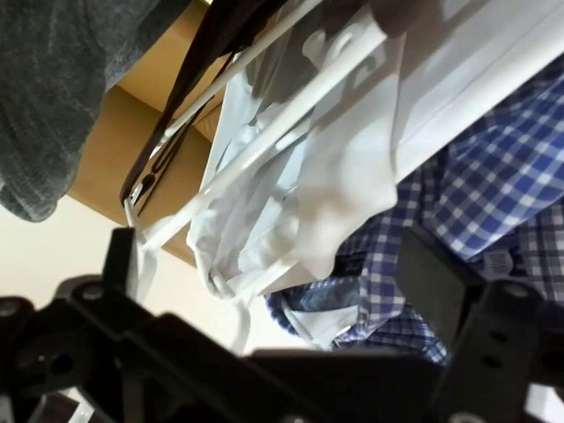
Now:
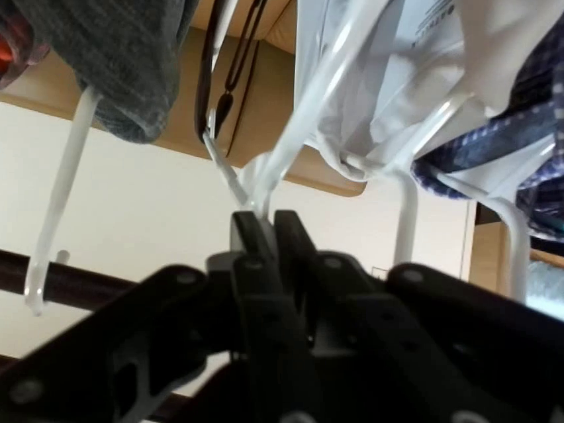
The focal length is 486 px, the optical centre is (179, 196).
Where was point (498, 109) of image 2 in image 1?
[322, 276]
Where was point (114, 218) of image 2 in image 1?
[0, 258]
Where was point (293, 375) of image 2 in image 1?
on the gripper
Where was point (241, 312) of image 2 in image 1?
on the gripper
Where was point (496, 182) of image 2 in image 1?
[320, 330]
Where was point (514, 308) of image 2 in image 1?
on the gripper
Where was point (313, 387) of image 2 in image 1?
on the gripper
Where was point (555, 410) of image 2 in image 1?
on the gripper
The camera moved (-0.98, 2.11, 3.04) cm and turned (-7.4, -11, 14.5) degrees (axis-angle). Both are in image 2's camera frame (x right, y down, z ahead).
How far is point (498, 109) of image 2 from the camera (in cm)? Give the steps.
Same point in image 1: (322, 276)
Lens distortion: small
Without the rotation = (322, 276) rotated by (7.4, 11, -14.5) degrees = (437, 164)
Shift in x = 437 - 498 = -61 px
Pixels from centre = 437 - 179 = 258 px
Depth = (focal length * move right - pixels from centre * move ahead) / shift = (486 * (-0.98) - 258 * 3.04) / (-61) = (-476.28 - 784.32) / (-61) = -1260.6 / (-61) = 20.7 cm
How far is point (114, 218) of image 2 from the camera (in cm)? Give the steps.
Same point in image 1: (0, 258)
Lens distortion: small
Without the rotation = (0, 258) rotated by (7.4, 11, -14.5) degrees = (113, 223)
Shift in y = 223 - 218 = 5 px, too small to triangulate
Depth ≈ 192.5 cm
